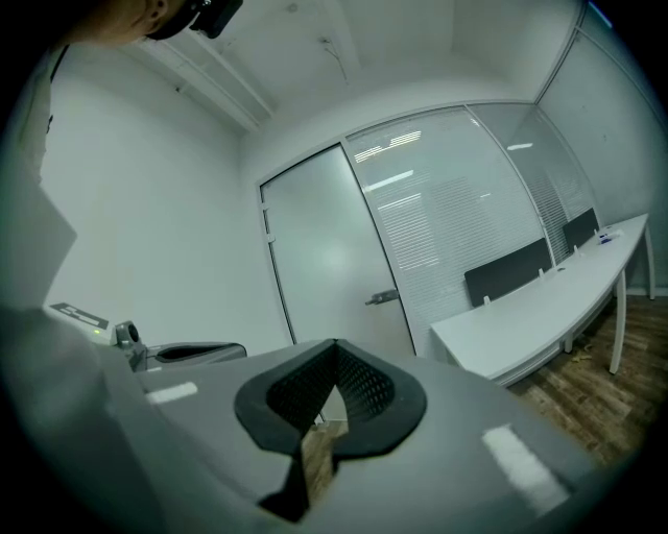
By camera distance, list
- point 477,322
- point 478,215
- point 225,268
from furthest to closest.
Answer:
point 225,268
point 478,215
point 477,322

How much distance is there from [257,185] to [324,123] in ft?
2.920

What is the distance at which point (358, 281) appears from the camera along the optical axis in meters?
1.036

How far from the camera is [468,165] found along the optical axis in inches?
32.42

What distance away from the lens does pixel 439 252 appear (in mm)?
882

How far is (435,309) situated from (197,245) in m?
1.648

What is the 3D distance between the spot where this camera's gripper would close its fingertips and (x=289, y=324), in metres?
1.179

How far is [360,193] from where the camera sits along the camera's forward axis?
42.24 inches

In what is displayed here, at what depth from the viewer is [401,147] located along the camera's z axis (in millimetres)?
991

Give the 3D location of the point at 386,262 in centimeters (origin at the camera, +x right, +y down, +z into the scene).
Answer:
(33.0, -1.4, 99.0)

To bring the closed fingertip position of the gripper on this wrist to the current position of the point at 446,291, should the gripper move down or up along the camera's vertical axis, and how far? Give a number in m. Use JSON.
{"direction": "down", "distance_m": 0.116}

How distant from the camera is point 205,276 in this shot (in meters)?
0.894

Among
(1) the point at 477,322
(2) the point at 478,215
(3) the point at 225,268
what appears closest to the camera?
(1) the point at 477,322

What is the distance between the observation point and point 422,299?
35.40 inches

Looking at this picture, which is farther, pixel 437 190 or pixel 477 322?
pixel 437 190

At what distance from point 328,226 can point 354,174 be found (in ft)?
1.483

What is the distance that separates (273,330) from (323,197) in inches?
43.31

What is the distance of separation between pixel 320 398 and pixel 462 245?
1126 mm

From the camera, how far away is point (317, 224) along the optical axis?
1156 mm

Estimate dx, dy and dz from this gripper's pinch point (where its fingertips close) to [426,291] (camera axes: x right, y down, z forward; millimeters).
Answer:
(572, 116, 789)

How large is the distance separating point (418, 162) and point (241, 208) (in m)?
1.620

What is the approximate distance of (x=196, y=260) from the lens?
0.868 m

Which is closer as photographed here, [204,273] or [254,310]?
[204,273]

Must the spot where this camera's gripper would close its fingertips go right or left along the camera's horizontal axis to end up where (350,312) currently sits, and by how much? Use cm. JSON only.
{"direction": "right", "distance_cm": 10.6}

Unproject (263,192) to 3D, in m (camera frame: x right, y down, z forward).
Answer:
(-0.692, -0.693, 1.362)

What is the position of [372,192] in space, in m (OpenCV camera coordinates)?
(0.257, -0.508, 1.040)
